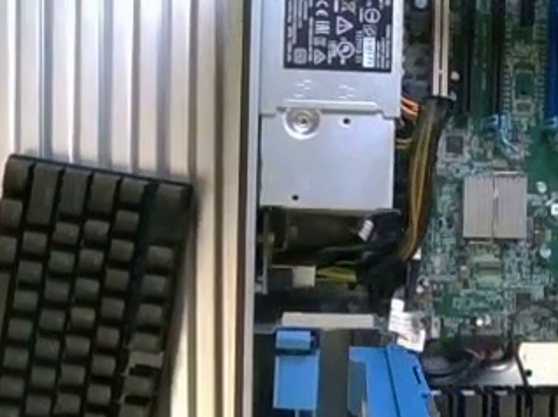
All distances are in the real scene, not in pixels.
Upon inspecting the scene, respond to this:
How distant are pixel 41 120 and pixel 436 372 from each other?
327 millimetres

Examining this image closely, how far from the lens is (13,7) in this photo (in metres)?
0.51

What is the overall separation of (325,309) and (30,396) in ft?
0.75

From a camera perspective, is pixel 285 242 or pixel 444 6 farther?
pixel 444 6

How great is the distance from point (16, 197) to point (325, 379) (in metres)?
0.24

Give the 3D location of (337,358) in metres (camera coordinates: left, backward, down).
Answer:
(-0.040, -0.460, 0.102)

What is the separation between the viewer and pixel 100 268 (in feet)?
1.53

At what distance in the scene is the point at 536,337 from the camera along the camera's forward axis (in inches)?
18.27

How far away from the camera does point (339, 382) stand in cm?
46.6

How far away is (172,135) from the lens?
504 mm

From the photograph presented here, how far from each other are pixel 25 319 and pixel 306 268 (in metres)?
0.20

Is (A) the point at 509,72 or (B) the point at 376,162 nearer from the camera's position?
(B) the point at 376,162

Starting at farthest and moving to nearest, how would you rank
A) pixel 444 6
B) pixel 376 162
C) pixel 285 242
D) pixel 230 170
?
pixel 230 170 → pixel 444 6 → pixel 285 242 → pixel 376 162

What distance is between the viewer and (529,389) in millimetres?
406

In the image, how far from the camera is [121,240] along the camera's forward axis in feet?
1.53

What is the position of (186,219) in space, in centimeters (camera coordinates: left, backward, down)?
(6.1, -47.6, 0.8)

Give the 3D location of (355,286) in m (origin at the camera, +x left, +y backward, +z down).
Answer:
(-0.046, -0.407, 0.047)

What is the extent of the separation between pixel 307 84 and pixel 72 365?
0.26 metres

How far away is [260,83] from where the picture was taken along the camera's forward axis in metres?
0.33

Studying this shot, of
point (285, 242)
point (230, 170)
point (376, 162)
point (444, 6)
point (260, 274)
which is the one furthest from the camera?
point (230, 170)

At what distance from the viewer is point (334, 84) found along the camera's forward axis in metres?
0.33

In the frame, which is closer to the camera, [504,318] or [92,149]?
[504,318]

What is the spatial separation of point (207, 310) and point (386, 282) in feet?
0.47
